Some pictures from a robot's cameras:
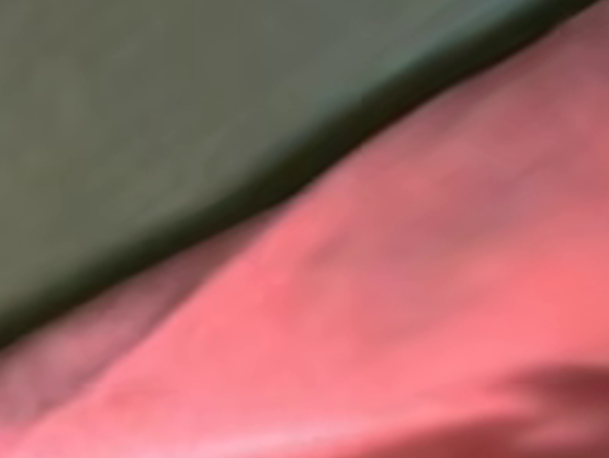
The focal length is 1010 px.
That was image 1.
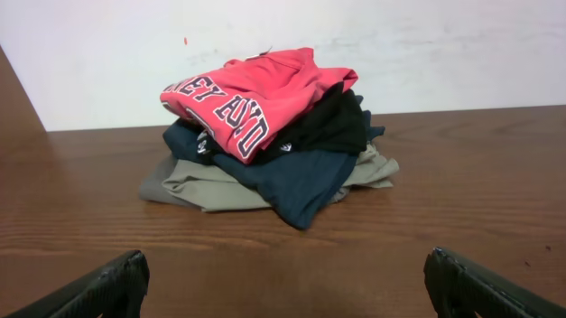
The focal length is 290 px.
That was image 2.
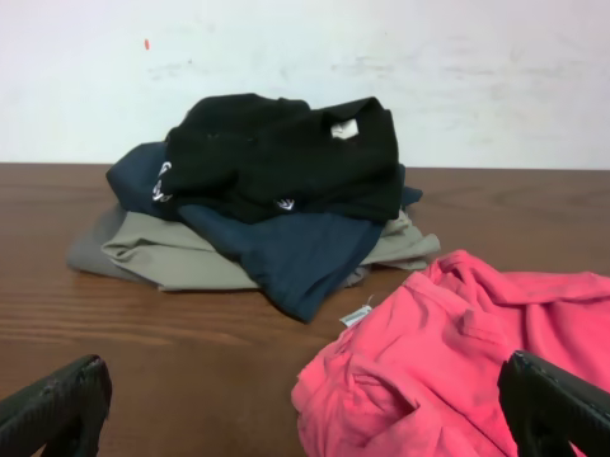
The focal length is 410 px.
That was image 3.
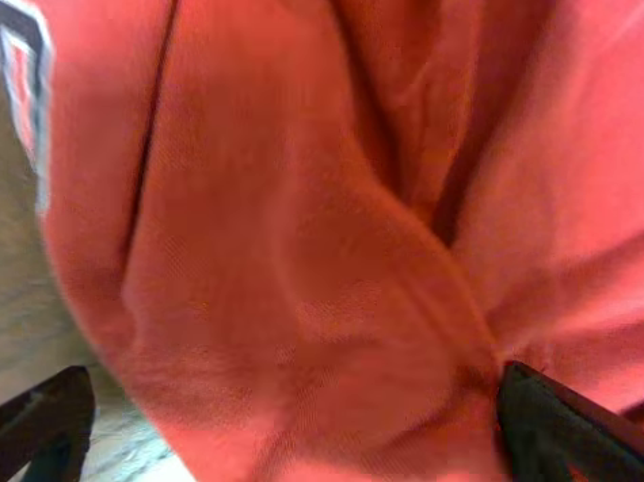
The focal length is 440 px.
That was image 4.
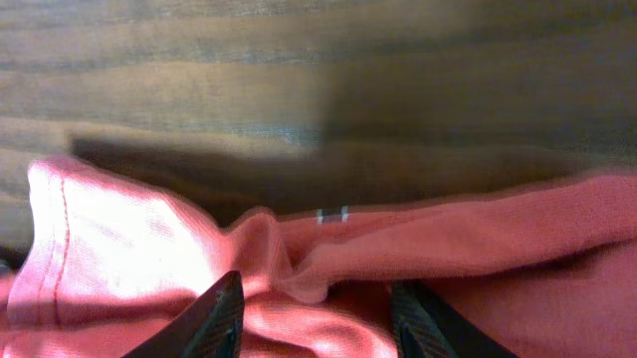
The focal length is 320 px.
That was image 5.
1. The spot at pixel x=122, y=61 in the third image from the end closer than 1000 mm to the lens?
yes
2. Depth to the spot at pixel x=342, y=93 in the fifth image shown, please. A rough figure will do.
The camera's distance to the spot at pixel x=342, y=93 in the fifth image shown comes out to 106 mm.
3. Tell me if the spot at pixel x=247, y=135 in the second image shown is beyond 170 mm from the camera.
yes
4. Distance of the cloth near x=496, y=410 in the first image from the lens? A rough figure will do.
The distance between the lens and the cloth near x=496, y=410 in the first image is 176 mm.
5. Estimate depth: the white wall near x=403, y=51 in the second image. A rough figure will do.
The distance between the lens and the white wall near x=403, y=51 in the second image is 547 mm.
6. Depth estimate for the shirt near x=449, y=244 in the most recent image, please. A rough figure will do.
The camera sees the shirt near x=449, y=244 in the most recent image at a depth of 87 mm.
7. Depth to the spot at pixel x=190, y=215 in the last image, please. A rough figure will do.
The distance from the camera to the spot at pixel x=190, y=215 in the last image is 111 mm.
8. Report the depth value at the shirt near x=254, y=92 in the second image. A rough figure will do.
The shirt near x=254, y=92 in the second image appears at a camera distance of 368 mm.
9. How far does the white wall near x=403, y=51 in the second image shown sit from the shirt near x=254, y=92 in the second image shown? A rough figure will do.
A string stretched from the shirt near x=254, y=92 in the second image shown to the white wall near x=403, y=51 in the second image shown would measure 339 mm.
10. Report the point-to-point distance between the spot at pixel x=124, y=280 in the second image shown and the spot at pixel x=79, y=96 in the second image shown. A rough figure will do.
The actual distance between the spot at pixel x=124, y=280 in the second image shown and the spot at pixel x=79, y=96 in the second image shown is close to 668 mm.
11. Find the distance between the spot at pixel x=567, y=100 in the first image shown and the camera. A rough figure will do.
The z-distance from the camera to the spot at pixel x=567, y=100 in the first image shown is 149 mm.
